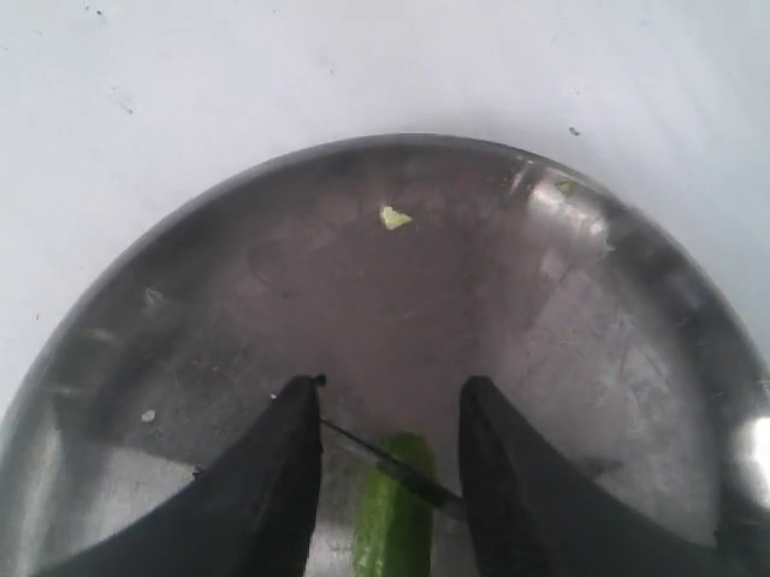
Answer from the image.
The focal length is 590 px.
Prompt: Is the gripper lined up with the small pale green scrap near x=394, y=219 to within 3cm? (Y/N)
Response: Y

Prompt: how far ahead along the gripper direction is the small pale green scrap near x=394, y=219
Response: Approx. 0.100m

